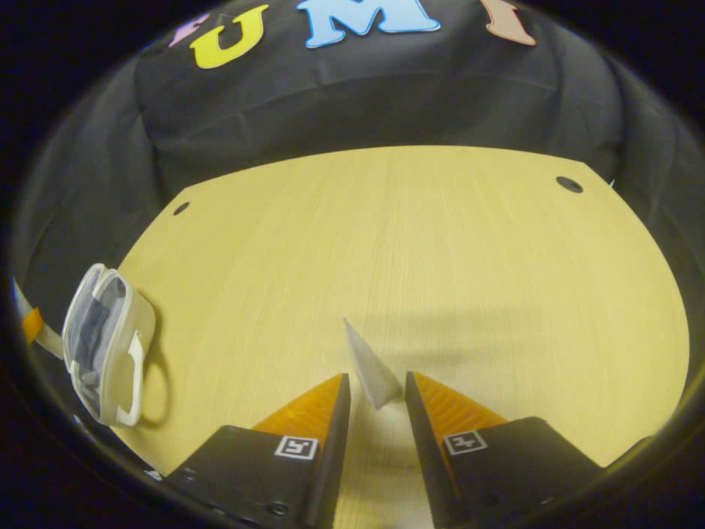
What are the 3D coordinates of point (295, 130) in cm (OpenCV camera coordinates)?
(-18.3, -46.1, 61.7)

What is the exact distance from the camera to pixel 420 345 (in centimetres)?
16.3

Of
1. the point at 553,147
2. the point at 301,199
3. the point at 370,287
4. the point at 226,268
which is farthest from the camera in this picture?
the point at 553,147

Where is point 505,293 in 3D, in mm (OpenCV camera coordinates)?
(131, 27, 175)

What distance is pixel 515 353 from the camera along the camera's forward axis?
0.455 ft

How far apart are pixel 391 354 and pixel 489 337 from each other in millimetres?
77

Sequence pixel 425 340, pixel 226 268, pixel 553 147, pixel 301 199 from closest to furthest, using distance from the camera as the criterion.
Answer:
pixel 425 340
pixel 226 268
pixel 301 199
pixel 553 147

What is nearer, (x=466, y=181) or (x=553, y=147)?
(x=466, y=181)

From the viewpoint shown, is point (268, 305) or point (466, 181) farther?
point (466, 181)

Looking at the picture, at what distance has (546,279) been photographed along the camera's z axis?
0.567 ft

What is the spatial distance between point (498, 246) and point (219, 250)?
1.149 ft

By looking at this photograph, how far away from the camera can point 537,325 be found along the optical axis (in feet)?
0.484

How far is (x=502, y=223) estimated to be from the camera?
0.767 feet

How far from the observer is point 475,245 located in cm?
22.0

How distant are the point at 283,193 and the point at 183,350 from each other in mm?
310

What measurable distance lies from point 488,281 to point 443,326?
0.066 meters

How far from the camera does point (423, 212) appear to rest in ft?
0.887

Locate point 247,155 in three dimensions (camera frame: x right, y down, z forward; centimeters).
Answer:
(-38.6, -44.3, 72.9)

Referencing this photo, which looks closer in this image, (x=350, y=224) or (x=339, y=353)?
(x=339, y=353)

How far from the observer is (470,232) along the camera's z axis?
9.20 inches

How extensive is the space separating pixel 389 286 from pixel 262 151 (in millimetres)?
759

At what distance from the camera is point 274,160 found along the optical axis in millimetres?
727

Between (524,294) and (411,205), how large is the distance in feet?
0.588
